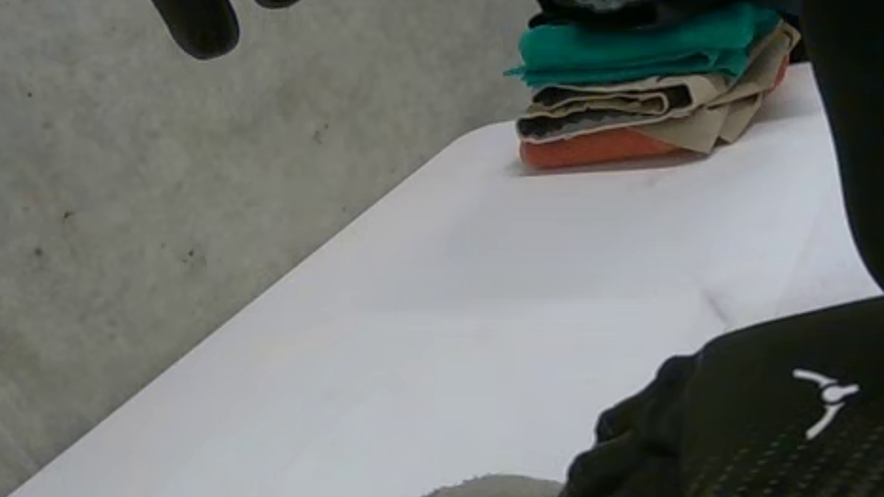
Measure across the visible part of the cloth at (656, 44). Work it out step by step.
True span ≈ 20.0 cm
Endpoints: (521, 51), (756, 39)
Span in the image = √((756 − 521)² + (51 − 39)²) = 235 px
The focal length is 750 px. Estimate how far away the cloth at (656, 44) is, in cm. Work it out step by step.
Depth = focal length × true span / span in the image = 750 × 20.0 / 235 = 63.8 cm
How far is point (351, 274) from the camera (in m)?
0.726
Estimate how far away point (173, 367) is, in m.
0.698
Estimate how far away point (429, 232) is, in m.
0.741
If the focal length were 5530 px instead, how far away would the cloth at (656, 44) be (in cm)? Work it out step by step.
Depth = focal length × true span / span in the image = 5530 × 20.0 / 235 = 470.6 cm
